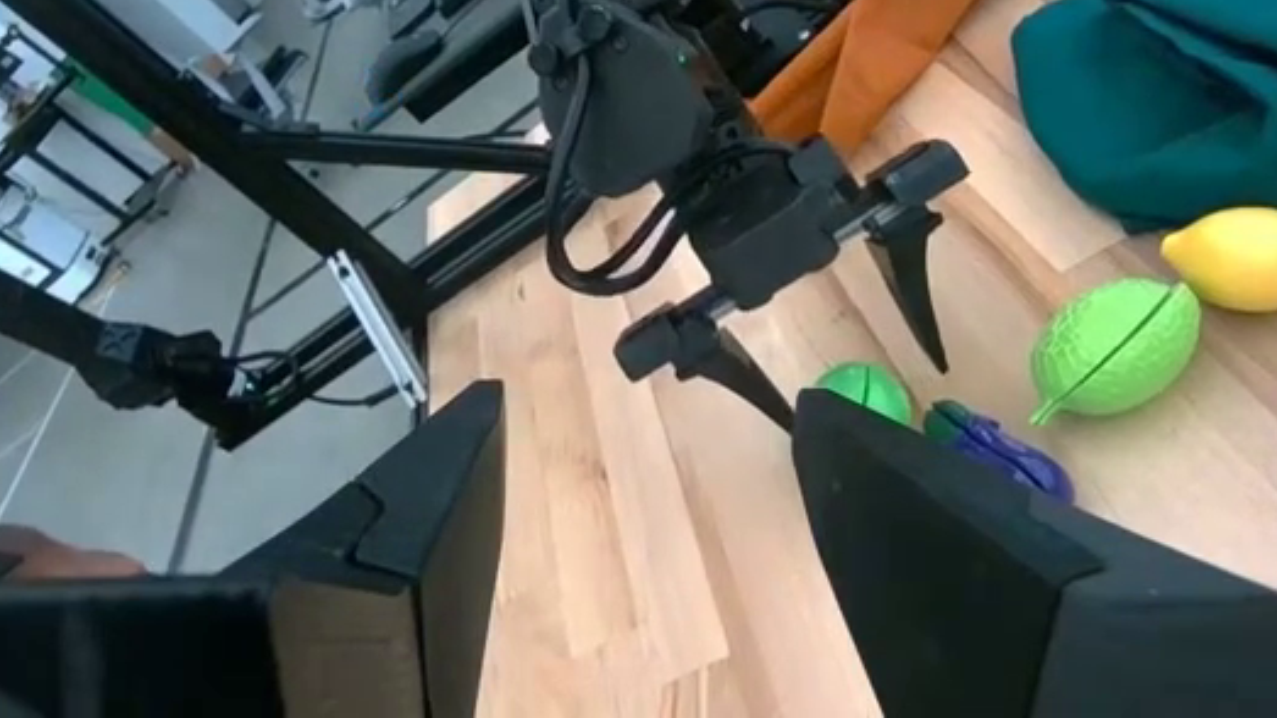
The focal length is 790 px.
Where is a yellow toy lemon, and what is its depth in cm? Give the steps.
Pixel: (1253, 257)
Edges: (1258, 208), (1258, 311)
Span in pixels = 311 − 208 = 103 px
Actual span ≈ 4.3 cm
Depth = focal length × actual span ÷ span in pixels = 790 × 4.3 ÷ 103 = 33.0 cm
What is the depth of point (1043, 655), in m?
0.06
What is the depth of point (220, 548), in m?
2.37
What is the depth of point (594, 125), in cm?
31.3
